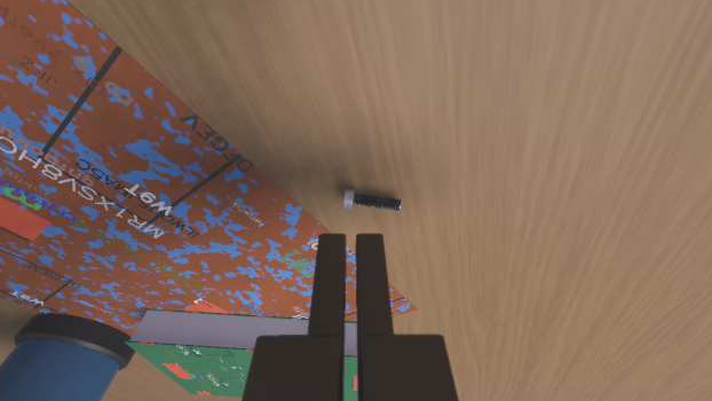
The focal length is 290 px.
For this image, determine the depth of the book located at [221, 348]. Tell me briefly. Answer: Roughly 217 millimeters.
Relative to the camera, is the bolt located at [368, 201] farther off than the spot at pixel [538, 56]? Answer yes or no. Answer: Yes
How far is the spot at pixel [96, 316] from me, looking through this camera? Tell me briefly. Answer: Somewhere near 254 millimeters.
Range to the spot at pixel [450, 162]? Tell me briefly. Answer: About 127 millimeters.
